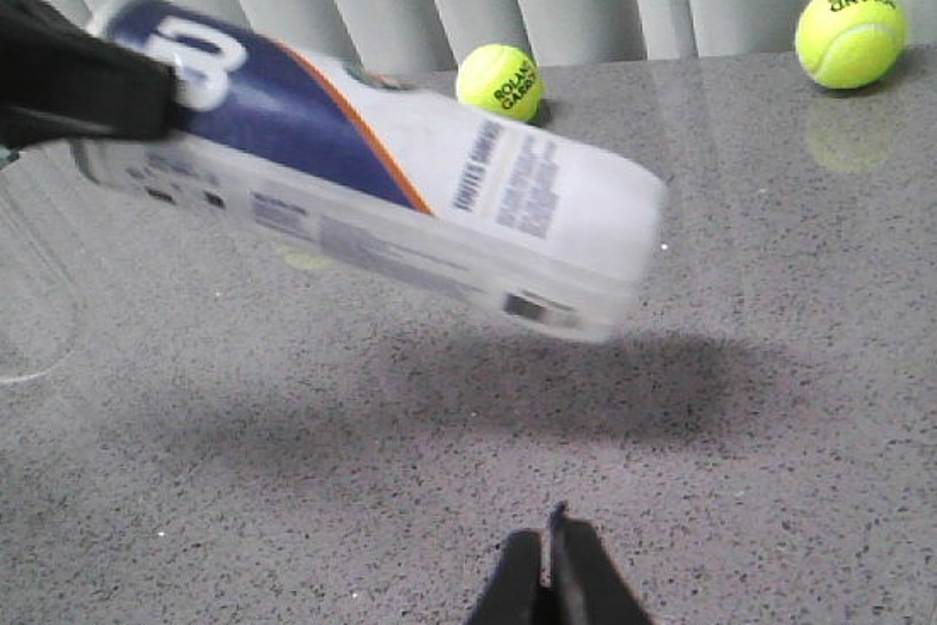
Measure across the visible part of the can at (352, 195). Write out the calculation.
Real size ≈ 6.4 cm
Edges: (332, 256), (389, 89)
Size in the image = √((389 − 332)² + (256 − 89)²) = 176 px
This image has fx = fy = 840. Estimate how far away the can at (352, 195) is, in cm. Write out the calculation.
Depth = focal length × real size / size in the image = 840 × 6.4 / 176 = 30.5 cm
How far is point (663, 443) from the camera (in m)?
0.376
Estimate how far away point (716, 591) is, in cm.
31.2
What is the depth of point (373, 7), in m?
0.865
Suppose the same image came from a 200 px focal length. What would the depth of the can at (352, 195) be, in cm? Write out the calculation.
Depth = focal length × real size / size in the image = 200 × 6.4 / 176 = 7.3 cm
